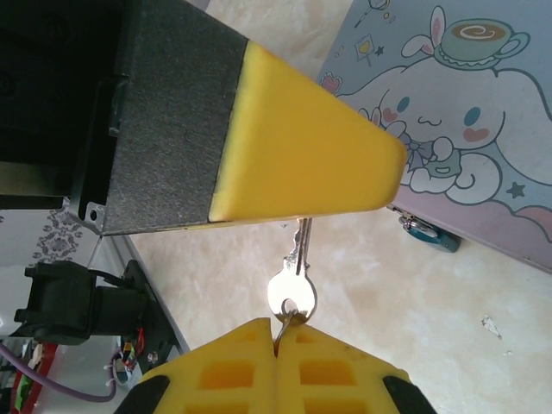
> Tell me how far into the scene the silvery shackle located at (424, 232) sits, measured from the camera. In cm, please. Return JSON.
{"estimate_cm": 18.0}
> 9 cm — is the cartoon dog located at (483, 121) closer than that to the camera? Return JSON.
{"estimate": false}
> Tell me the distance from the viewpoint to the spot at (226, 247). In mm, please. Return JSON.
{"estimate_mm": 372}
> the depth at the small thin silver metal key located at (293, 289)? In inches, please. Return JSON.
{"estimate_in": 3.5}
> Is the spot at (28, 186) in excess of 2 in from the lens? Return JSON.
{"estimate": true}
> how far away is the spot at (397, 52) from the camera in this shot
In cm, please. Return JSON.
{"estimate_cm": 17.5}
